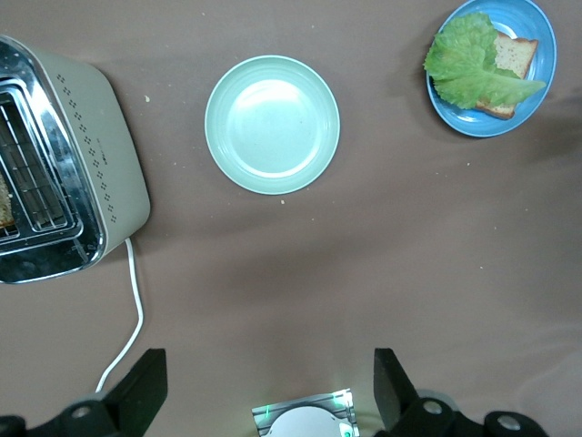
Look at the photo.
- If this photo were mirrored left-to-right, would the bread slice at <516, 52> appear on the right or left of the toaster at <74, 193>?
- Left.
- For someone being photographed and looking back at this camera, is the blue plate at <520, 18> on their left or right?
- Left.
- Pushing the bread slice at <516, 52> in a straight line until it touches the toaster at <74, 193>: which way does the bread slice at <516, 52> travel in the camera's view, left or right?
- Left.
